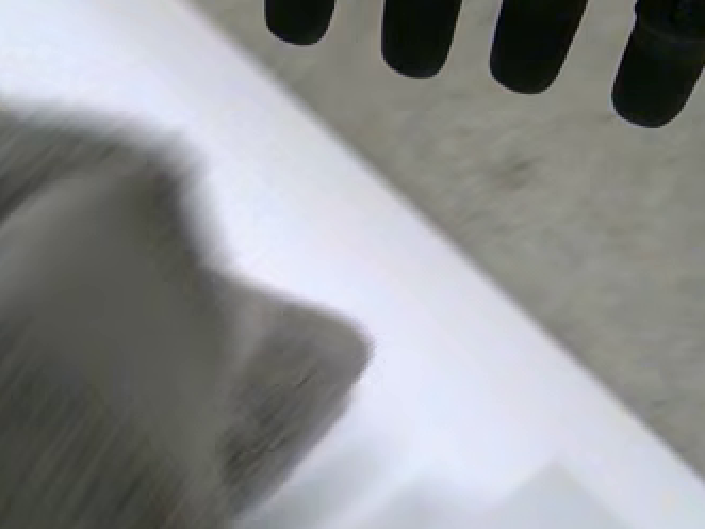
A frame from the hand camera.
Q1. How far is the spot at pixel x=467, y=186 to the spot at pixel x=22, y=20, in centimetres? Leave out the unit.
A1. 33.7

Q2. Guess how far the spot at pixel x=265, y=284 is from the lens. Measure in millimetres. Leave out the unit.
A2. 404

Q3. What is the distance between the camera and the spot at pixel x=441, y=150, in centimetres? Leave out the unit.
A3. 66.2

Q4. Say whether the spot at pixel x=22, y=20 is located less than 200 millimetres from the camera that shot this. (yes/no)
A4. No.

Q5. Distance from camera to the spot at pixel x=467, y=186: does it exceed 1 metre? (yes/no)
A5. No.

